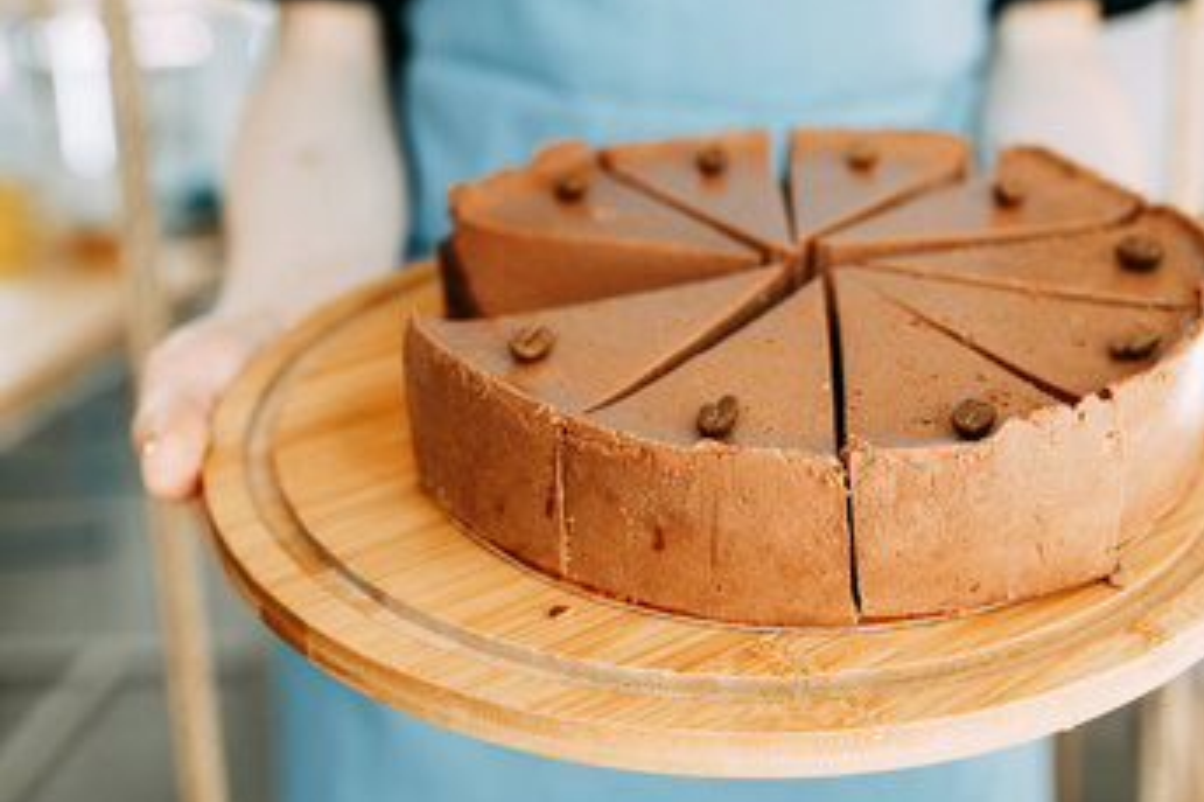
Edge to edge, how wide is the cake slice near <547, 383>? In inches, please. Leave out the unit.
3.0

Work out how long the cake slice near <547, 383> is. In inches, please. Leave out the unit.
4.9

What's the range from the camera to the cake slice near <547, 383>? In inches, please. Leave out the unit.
23.6

